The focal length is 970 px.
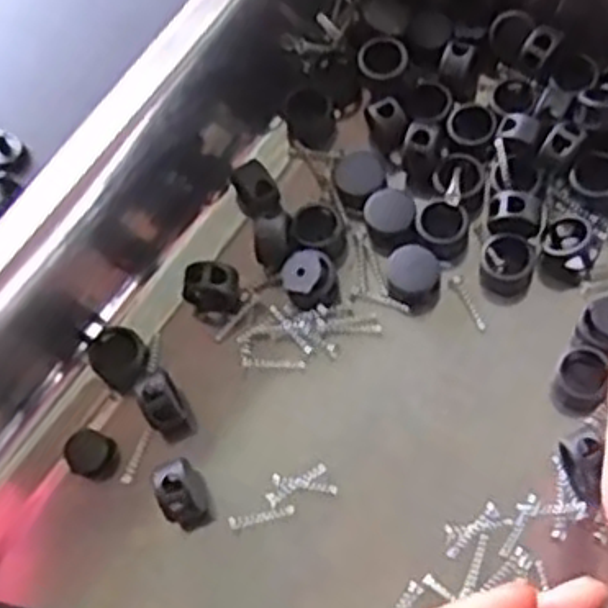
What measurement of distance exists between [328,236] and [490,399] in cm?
7.2

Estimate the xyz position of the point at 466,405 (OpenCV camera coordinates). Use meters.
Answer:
(0.049, 0.031, 0.290)

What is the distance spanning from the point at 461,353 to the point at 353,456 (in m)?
0.046

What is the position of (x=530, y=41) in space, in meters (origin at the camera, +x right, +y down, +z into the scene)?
(0.075, -0.088, 0.318)

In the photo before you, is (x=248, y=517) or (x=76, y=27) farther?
(x=76, y=27)

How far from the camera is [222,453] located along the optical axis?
0.980ft

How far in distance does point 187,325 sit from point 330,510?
0.076 meters

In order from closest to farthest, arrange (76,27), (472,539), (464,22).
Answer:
(472,539) → (464,22) → (76,27)

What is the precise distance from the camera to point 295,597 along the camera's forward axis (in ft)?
0.906

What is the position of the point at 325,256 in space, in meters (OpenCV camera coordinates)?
(0.007, -0.015, 0.305)

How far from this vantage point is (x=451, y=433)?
0.288m

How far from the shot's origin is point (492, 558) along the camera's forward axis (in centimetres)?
26.9

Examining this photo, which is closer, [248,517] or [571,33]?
[248,517]

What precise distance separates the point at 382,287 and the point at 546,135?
7.1cm

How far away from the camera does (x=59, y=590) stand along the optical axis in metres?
0.288

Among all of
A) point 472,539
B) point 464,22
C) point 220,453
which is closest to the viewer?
point 472,539

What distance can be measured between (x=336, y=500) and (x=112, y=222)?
0.130m

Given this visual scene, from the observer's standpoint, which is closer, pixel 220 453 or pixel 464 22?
pixel 220 453

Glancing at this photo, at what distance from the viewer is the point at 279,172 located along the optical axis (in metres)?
0.334

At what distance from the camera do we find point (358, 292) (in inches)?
12.08

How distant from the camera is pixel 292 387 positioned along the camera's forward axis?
11.82 inches

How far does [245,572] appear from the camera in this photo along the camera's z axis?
281 millimetres

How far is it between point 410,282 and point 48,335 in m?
0.125
